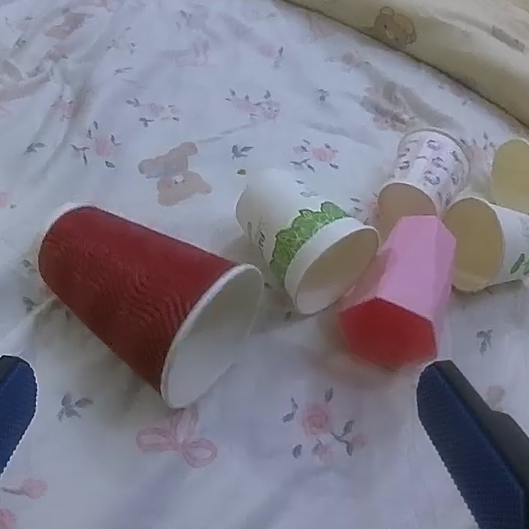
Input: If a pointer landed on the patterned cup at pixel <318, 250> when it was meant for the red ribbed paper cup at pixel <175, 310>, which direction would correct it, left or right?
Output: Left
Input: Told to pick the object farther right in the photo, which should the robot choose: the red ribbed paper cup at pixel <175, 310> or the pink cup at pixel <391, 317>?
Output: The pink cup
